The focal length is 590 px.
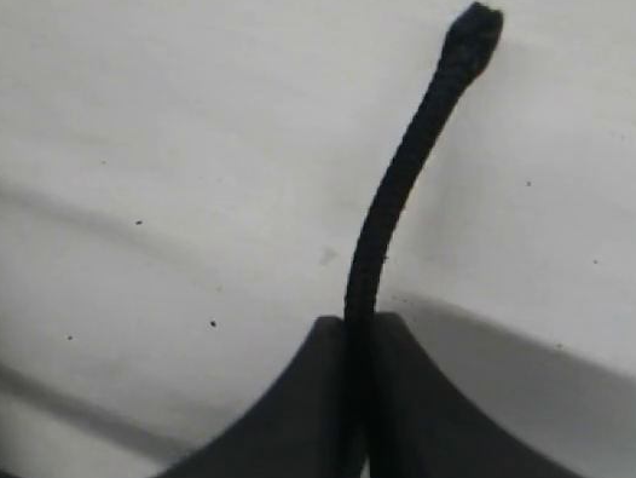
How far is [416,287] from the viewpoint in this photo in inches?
5.92

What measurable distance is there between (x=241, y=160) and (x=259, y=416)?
0.095 metres

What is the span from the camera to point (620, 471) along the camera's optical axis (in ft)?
0.455

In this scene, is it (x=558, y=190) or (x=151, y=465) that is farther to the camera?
(x=151, y=465)

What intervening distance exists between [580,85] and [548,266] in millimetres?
44

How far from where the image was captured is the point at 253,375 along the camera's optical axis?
16.1 cm

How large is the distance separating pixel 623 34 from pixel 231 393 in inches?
5.23

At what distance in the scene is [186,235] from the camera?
0.545ft

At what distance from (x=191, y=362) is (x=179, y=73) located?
3.14 inches

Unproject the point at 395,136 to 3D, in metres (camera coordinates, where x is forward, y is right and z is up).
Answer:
(0.151, 0.020, 0.026)

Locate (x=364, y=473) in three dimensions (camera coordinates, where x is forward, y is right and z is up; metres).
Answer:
(0.153, 0.012, -0.059)

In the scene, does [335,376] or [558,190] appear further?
[558,190]

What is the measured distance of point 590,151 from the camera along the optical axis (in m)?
0.140

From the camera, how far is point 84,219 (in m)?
0.174

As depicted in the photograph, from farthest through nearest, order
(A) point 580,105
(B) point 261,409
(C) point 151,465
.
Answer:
(C) point 151,465 > (A) point 580,105 > (B) point 261,409

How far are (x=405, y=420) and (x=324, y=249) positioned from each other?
0.268 feet

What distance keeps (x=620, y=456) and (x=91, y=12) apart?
0.181 metres

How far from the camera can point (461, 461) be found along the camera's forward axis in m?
0.066

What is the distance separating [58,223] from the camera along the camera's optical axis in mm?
176

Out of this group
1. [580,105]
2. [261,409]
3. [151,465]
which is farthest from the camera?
[151,465]

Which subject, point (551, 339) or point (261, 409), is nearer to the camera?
point (261, 409)

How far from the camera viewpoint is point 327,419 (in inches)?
3.09

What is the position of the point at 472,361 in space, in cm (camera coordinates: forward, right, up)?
(14.7, 3.8, -3.0)
